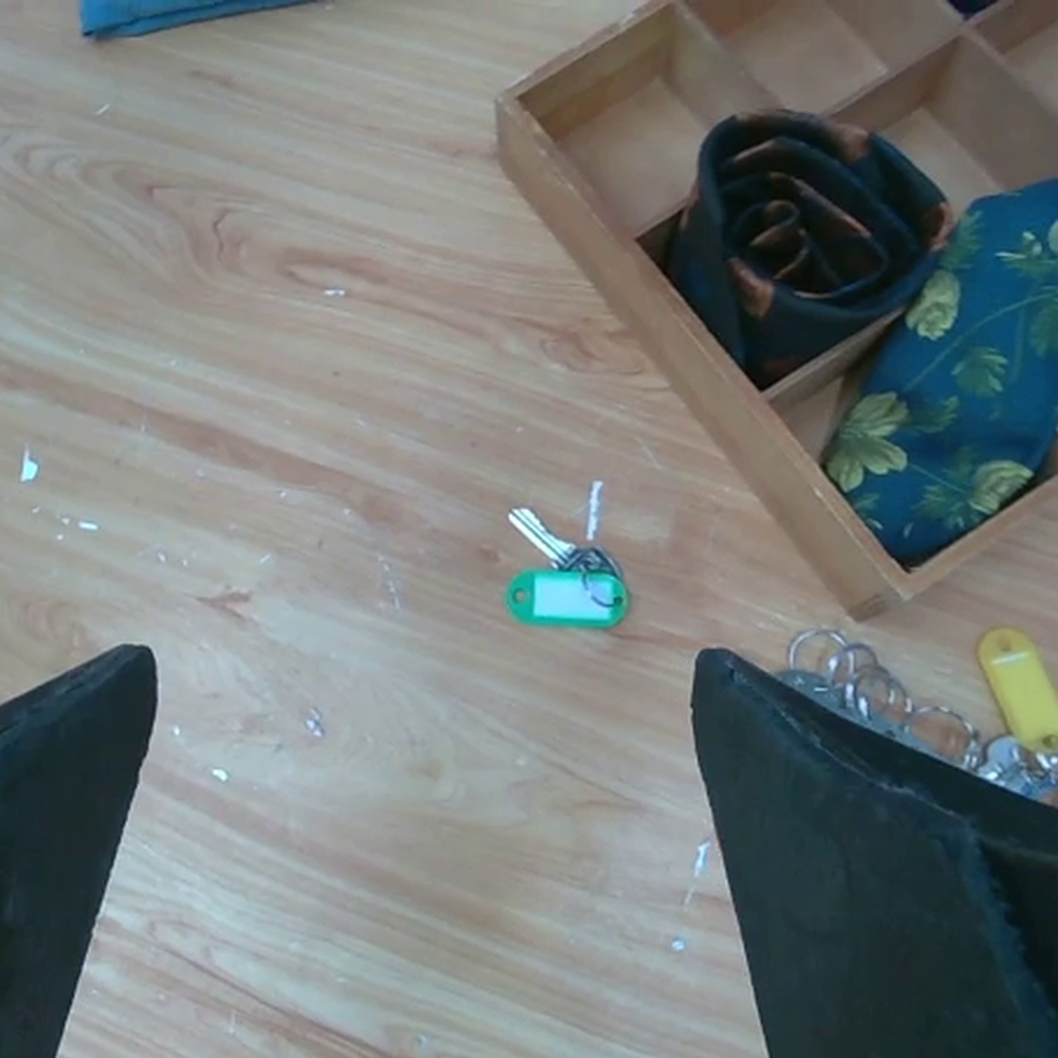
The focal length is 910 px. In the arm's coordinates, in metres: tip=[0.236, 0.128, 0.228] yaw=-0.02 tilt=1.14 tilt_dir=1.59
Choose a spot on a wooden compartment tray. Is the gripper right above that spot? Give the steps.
Wooden compartment tray: at (1010, 98)
Going straight down, the gripper lands at: (484, 751)
Gap right in the picture: about 0.219 m
Gap up in the picture: about 0.256 m
Picture right, in the arm's axes = (cos(yaw), sin(yaw)) = (cos(-0.02), sin(-0.02)) = (1.000, -0.020)
Picture up, in the arm's axes = (-sin(yaw), cos(yaw)) = (0.020, 1.000)
Move = gap right * picture right + gap up * picture up = 0.219 * (1.000, -0.020) + 0.256 * (0.020, 1.000) = (0.224, 0.252) m
Target = tip + move = (0.236, 0.128) + (0.224, 0.252) = (0.460, 0.380) m
Distance to move = sqrt(0.224^2 + 0.252^2) = 0.337 m
Lined up (within 0.02 m)? 0.337 >= 0.02, so no
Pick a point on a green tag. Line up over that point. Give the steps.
Green tag: at (566, 598)
Going straight down, the gripper lands at: (484, 751)
Gap right in the picture: about 0.034 m
Gap up in the picture: about 0.061 m
Picture right, in the arm's axes = (cos(yaw), sin(yaw)) = (cos(-0.02), sin(-0.02)) = (1.000, -0.020)
Picture up, in the arm's axes = (-sin(yaw), cos(yaw)) = (0.020, 1.000)
Move = gap right * picture right + gap up * picture up = 0.034 * (1.000, -0.020) + 0.061 * (0.020, 1.000) = (0.035, 0.060) m
Target = tip + move = (0.236, 0.128) + (0.035, 0.060) = (0.271, 0.188) m
Distance to move = sqrt(0.035^2 + 0.060^2) = 0.069 m
Lined up before the move (within 0.02 m)? 0.069 >= 0.02, so no
